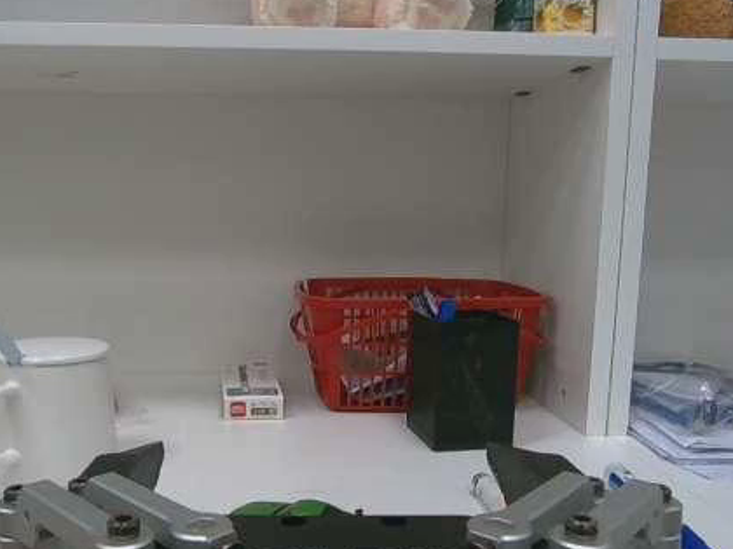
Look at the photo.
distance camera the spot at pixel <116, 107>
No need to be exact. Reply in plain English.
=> It's 76 cm away.
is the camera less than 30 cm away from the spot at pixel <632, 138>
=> No.
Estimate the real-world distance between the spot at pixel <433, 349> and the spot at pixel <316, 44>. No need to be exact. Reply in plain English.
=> I'd say 27 cm.
